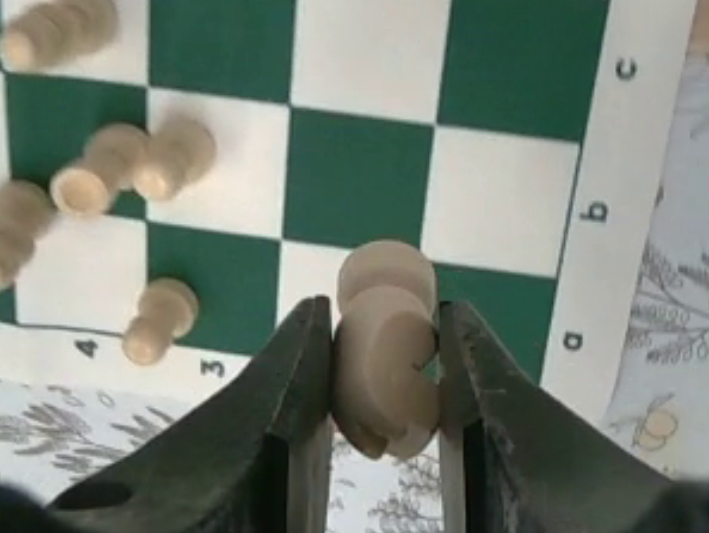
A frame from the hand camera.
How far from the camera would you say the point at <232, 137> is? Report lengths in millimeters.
about 242 millimeters

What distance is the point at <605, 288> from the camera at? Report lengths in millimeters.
about 247 millimeters

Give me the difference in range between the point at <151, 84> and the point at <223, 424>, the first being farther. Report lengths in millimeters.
about 142 millimeters

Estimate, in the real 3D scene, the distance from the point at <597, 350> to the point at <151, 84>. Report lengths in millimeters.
about 138 millimeters

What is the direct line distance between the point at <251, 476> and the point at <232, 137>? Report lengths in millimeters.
about 169 millimeters

